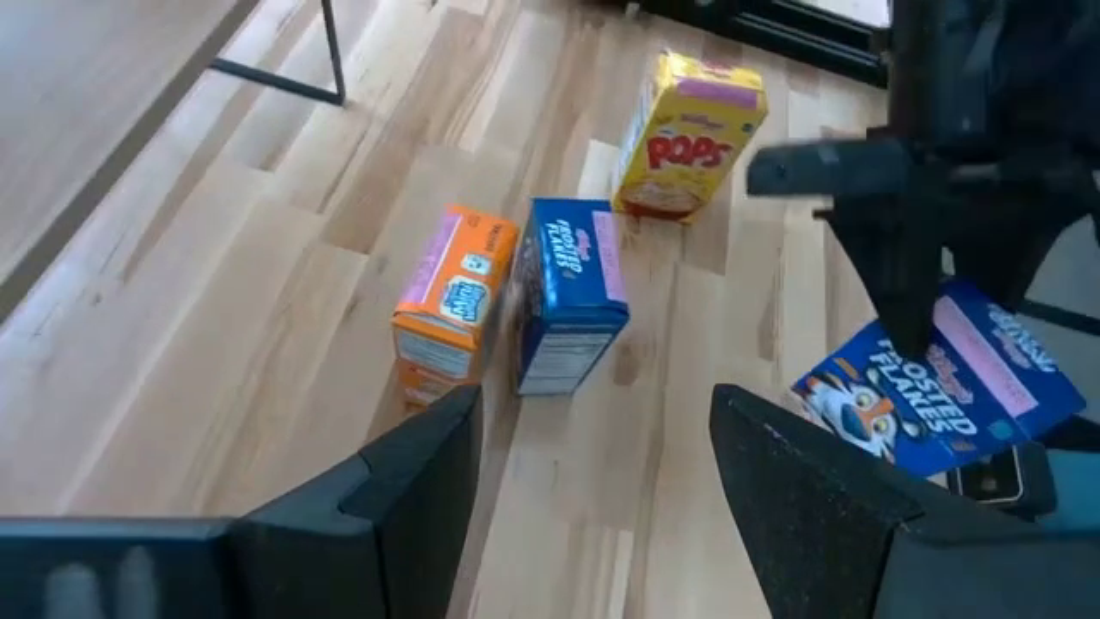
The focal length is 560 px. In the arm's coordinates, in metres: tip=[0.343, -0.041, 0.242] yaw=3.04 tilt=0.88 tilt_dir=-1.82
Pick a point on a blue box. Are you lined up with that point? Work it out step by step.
Blue box: pixel (571, 294)
Where the gripper would land if lowered straight down: (495, 559)
Offset right in the image ≈ 0.020 m
Offset up in the image ≈ 0.106 m
Image right, in the arm's axes = (cos(yaw), sin(yaw)) = (cos(3.04), sin(3.04)) = (-0.995, 0.101)
Image up, in the arm's axes = (-sin(yaw), cos(yaw)) = (-0.101, -0.995)
Move = offset right · image right + offset up · image up = 0.020 · (-0.995, 0.101) + 0.106 · (-0.101, -0.995) = (-0.031, -0.103) m
Goal = tip + move = (0.343, -0.041) + (-0.031, -0.103) = (0.312, -0.144) m
Distance to move = √((-0.031)² + (-0.103)²) = 0.108 m
Lined up (within 0.02 m)? 0.108 ≥ 0.02, so no
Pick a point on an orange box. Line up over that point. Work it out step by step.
Orange box: pixel (454, 301)
Where the gripper would land if lowered straight down: (495, 559)
Offset right in the image ≈ -0.035 m
Offset up in the image ≈ 0.094 m
Image right, in the arm's axes = (cos(yaw), sin(yaw)) = (cos(3.04), sin(3.04)) = (-0.995, 0.101)
Image up, in the arm's axes = (-sin(yaw), cos(yaw)) = (-0.101, -0.995)
Move = offset right · image right + offset up · image up = -0.035 · (-0.995, 0.101) + 0.094 · (-0.101, -0.995) = (0.025, -0.097) m
Goal = tip + move = (0.343, -0.041) + (0.025, -0.097) = (0.368, -0.138) m
Distance to move = √(0.025² + (-0.097)²) = 0.100 m
Lined up before the move (within 0.02 m)? 0.100 ≥ 0.02, so no
